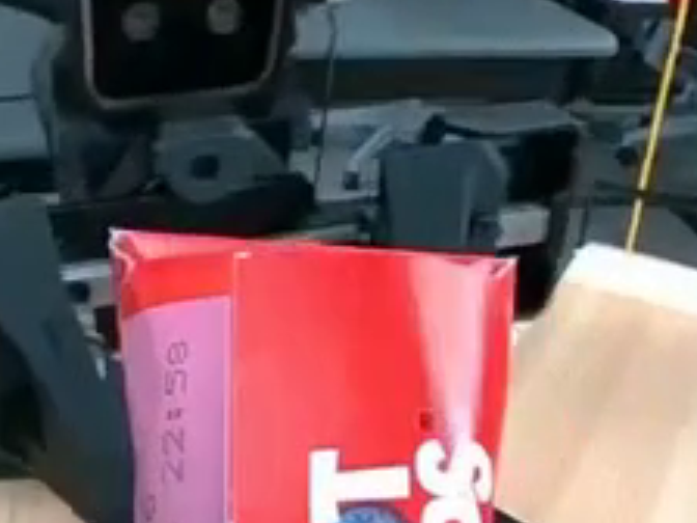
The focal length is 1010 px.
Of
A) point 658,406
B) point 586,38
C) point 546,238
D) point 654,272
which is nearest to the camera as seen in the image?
point 546,238

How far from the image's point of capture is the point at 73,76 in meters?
0.22

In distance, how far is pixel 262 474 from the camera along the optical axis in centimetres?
8.4

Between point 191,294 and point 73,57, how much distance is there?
0.14 meters

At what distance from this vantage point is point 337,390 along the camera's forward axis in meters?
0.09

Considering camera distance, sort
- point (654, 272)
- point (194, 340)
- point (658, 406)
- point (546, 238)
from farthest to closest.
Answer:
1. point (654, 272)
2. point (658, 406)
3. point (546, 238)
4. point (194, 340)

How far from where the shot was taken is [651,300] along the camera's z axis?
1.650 ft

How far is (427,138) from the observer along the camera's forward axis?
0.23 meters

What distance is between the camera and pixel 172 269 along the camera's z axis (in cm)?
9.1

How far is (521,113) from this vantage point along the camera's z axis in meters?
0.25

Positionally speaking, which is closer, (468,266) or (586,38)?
(468,266)

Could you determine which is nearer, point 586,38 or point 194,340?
point 194,340

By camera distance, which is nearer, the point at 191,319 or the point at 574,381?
the point at 191,319

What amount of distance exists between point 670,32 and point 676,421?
2.07m

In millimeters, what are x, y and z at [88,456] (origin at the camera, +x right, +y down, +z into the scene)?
(-44, 33, 164)

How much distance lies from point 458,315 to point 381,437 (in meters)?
0.01

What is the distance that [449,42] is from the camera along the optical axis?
954 mm

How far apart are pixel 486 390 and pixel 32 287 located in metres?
0.12

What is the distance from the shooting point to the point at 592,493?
0.36m

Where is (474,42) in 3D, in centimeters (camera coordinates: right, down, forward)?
(10.9, -19.4, 95.8)

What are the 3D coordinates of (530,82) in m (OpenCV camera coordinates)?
(0.161, -0.159, 0.970)

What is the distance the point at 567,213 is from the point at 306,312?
0.576ft
